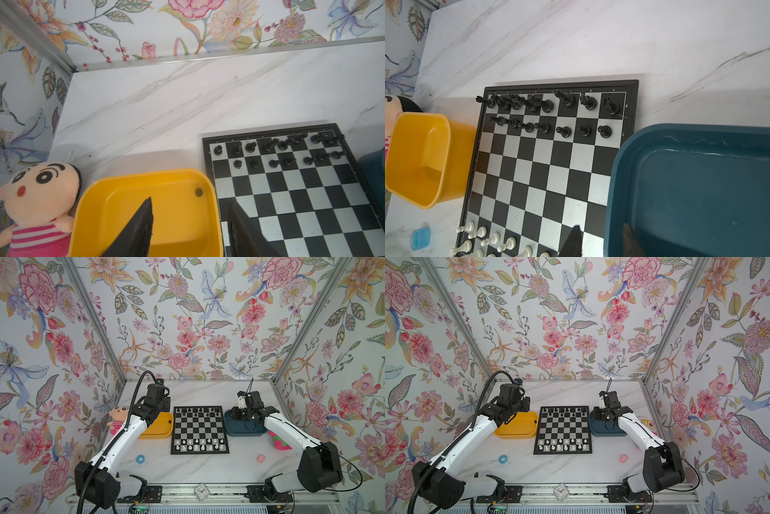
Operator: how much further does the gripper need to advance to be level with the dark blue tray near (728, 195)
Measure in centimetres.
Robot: 7.2 cm.
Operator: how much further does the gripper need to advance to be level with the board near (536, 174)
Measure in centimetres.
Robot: 15.1 cm.
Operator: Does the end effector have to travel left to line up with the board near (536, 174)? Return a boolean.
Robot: True
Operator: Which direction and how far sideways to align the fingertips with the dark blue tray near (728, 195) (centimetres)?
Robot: 14.1 cm right.
